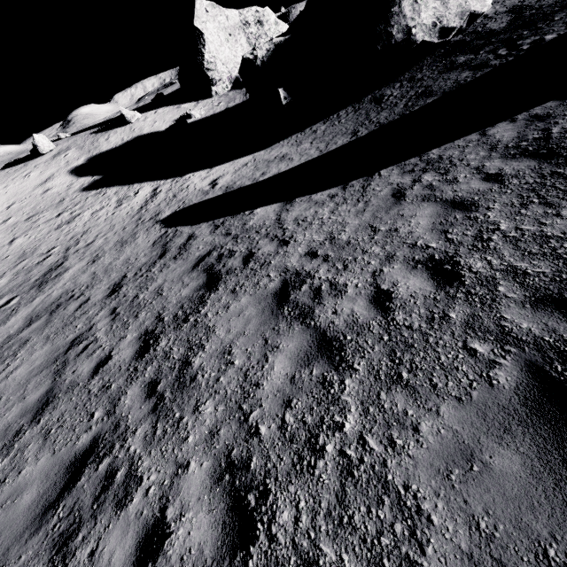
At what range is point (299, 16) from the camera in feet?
59.9

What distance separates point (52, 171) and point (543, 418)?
34602 millimetres

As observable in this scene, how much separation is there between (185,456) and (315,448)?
172 cm

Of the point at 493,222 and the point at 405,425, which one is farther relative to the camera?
the point at 493,222

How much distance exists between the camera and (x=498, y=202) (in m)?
5.26

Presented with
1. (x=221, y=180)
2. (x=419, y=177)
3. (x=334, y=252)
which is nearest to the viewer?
(x=334, y=252)

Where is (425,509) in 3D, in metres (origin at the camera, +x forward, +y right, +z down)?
(2.33, 1.17, 1.86)

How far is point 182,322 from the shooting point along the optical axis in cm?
625

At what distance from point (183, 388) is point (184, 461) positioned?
3.99ft

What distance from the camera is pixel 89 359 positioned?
21.0 feet

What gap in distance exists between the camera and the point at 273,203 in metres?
10.5

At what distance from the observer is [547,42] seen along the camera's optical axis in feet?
35.1

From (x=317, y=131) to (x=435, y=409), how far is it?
1678 centimetres

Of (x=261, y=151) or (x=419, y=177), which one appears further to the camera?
(x=261, y=151)

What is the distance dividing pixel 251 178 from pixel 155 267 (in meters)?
7.30

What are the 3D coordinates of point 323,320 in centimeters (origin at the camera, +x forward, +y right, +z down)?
(461, 65, 60)

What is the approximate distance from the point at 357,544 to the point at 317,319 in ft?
9.24

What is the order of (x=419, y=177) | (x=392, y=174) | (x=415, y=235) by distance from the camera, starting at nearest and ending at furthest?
(x=415, y=235) → (x=419, y=177) → (x=392, y=174)

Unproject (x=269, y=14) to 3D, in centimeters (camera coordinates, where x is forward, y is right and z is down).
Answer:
(3002, -145, -2847)

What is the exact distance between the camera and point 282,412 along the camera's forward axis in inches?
141

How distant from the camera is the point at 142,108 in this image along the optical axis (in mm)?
34000

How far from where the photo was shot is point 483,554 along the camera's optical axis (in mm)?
2014

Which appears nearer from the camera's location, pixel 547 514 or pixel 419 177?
pixel 547 514
